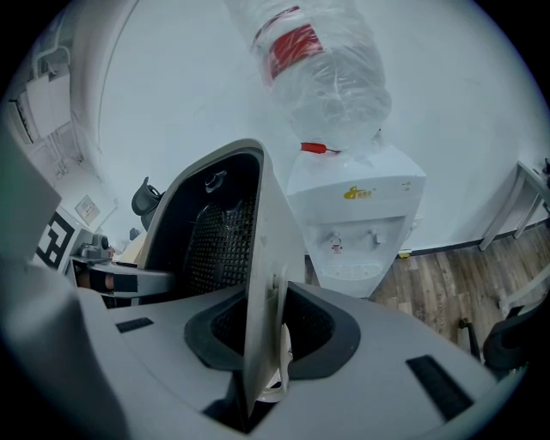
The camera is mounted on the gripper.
If I'm looking through this camera, how far away is the point at [344, 204]? Measure in cm. Digits only.

24.4

Estimate the camera's range to the point at [363, 235]. Measure in cm. Digits only.

33.0

how far apart the point at [351, 128] and the point at [180, 213]
Measure in cm. Digits only.

31.1

